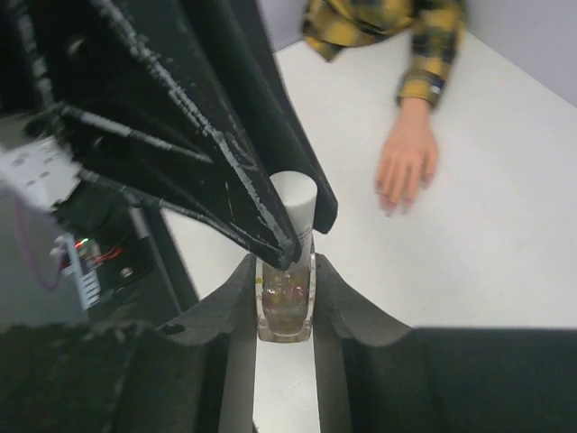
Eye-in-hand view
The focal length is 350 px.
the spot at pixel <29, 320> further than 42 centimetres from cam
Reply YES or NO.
YES
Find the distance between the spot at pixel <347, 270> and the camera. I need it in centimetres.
It's about 51.7 centimetres away.
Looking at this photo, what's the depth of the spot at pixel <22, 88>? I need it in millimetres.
It's 104 millimetres away.
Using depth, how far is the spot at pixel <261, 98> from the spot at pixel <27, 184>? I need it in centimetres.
Estimated: 44.3 centimetres.
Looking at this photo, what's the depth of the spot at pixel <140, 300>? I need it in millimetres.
532 millimetres.
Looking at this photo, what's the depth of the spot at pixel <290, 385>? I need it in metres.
About 0.455 metres from the camera.
